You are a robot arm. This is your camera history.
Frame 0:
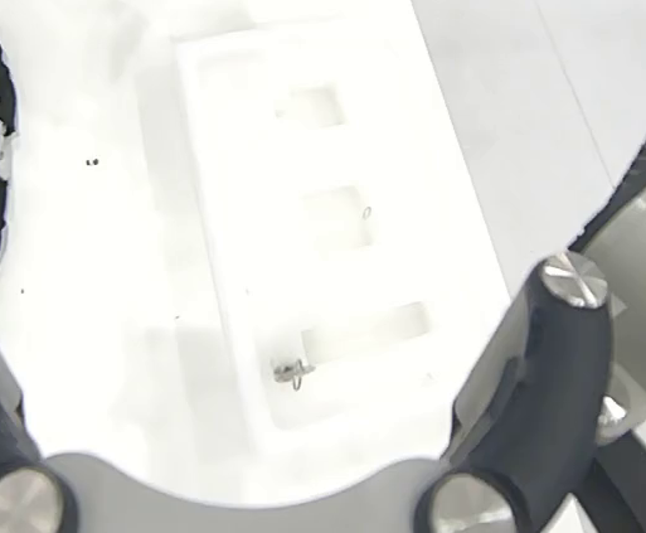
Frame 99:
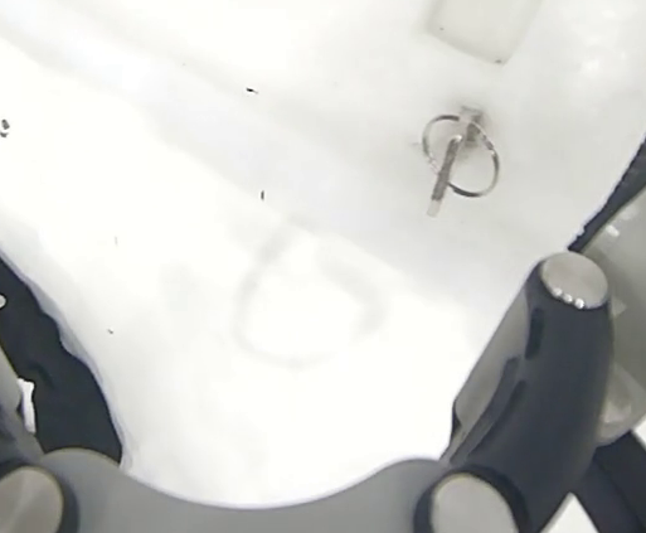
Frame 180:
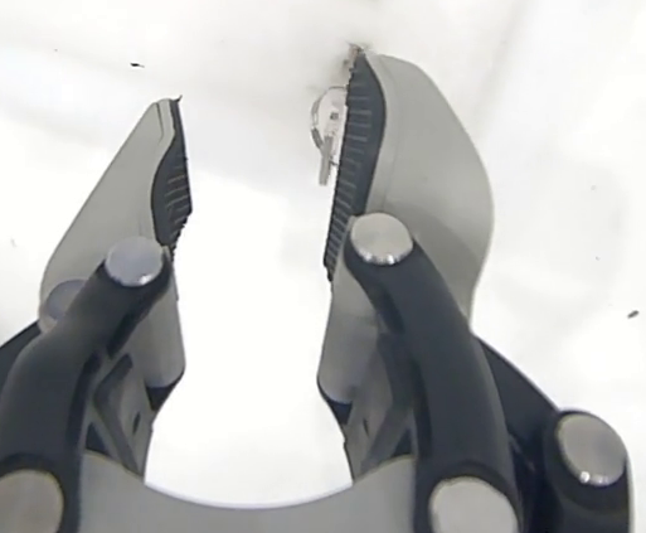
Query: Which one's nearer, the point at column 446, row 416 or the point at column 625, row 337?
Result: point at column 446, row 416
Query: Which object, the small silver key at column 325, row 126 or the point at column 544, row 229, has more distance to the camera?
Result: point at column 544, row 229
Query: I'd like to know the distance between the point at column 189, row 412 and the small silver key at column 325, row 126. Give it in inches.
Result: 6.7
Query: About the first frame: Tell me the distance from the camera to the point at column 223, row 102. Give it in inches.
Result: 17.5
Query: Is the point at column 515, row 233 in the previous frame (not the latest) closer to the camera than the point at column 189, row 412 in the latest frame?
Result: yep
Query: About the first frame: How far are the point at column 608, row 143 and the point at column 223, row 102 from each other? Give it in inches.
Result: 43.1
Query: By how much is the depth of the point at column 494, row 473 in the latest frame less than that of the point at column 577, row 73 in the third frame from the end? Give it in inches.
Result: 48.4
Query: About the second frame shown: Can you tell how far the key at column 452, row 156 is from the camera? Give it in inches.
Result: 6.1
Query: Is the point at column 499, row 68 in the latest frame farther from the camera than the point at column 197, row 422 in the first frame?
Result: nope
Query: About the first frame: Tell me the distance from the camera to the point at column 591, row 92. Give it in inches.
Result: 51.2
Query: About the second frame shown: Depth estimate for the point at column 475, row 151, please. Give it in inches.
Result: 6.0
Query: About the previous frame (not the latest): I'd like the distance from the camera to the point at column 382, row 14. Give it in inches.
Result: 5.8
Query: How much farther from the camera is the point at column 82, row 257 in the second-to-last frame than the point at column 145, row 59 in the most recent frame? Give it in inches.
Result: 4.5
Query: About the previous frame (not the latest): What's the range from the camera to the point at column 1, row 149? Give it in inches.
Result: 10.3
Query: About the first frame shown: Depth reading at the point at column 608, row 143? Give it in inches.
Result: 50.8
